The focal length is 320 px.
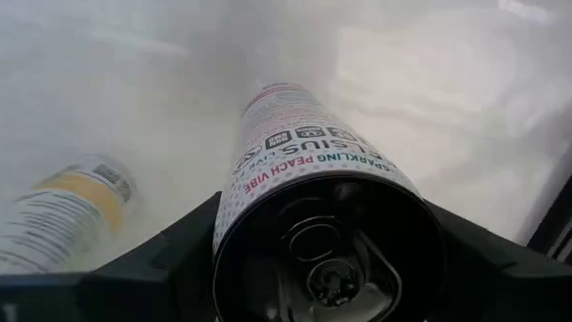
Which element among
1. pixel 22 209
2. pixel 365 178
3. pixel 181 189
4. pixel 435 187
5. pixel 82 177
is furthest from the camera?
pixel 435 187

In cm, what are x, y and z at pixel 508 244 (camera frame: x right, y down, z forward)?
(4.9, 1.8, 6.8)

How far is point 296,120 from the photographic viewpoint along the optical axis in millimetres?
109

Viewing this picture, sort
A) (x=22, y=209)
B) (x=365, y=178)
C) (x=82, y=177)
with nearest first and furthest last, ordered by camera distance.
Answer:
(x=365, y=178)
(x=22, y=209)
(x=82, y=177)

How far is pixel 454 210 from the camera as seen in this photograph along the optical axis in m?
0.304

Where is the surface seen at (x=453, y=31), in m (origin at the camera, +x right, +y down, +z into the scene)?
(0.128, -0.098, 0.236)

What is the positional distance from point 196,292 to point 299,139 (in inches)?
1.88

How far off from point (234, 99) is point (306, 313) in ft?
0.541

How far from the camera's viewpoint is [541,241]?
0.341 meters

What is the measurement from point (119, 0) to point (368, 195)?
0.194 metres

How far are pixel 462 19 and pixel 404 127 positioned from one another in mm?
92

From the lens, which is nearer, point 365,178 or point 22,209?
point 365,178

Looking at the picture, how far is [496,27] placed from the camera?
0.775ft

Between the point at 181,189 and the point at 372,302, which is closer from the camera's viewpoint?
the point at 372,302

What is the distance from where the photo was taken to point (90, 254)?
175 mm

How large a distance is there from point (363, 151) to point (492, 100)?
235 millimetres

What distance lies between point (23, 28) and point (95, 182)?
0.331 feet

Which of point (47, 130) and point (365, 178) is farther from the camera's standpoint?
point (47, 130)

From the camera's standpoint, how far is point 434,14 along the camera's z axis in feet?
0.749

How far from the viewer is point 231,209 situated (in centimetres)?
7.9

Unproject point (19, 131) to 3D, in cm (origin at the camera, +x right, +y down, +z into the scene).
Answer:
(-18.1, -2.0, 21.8)

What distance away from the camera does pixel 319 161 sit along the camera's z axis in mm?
80

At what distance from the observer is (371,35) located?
230 millimetres
